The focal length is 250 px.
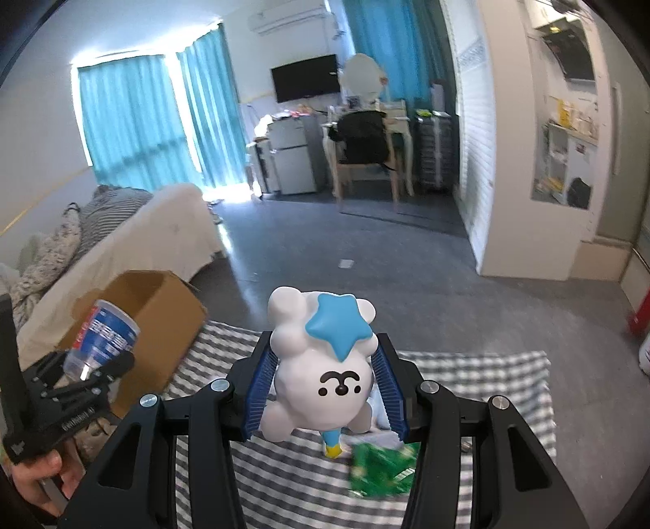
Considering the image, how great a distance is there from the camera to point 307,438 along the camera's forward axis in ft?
0.81

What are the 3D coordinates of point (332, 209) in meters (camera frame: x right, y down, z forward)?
(0.074, -0.529, 2.043)

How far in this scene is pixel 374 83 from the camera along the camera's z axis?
1822mm

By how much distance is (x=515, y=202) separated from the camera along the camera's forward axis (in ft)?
2.74

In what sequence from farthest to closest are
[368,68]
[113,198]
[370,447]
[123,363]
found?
[368,68], [113,198], [370,447], [123,363]

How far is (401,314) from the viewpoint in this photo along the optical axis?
1039 mm

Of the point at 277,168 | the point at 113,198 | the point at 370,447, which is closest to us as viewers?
the point at 370,447

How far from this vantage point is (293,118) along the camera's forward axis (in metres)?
2.04

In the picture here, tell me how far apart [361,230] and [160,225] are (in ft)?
4.17

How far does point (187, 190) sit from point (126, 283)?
3.398ft

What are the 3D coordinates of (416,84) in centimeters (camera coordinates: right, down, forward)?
(86.7, -176.1, 174.2)

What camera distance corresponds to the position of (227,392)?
0.07m

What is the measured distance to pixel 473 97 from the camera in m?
0.94

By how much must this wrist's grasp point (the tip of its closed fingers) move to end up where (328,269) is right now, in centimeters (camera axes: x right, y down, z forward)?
(2.1, -5.8, 126.6)

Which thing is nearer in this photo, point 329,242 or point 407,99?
point 329,242

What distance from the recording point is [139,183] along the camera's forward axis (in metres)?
2.26

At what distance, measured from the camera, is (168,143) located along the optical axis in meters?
2.53

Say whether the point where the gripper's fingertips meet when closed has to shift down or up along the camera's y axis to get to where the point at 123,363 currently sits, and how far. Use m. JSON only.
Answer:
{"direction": "down", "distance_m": 0.044}

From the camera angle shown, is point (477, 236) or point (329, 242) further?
point (329, 242)

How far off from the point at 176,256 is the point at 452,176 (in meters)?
2.21

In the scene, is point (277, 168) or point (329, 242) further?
point (277, 168)

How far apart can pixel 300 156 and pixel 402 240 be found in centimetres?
139.1

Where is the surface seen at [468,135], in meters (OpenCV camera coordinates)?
(0.924, -0.879, 1.230)

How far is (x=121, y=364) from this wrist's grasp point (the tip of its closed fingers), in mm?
185

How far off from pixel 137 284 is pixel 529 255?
5.094ft

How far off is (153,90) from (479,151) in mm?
3610

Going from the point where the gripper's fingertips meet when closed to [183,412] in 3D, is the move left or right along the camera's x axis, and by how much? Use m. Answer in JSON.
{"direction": "left", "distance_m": 0.045}
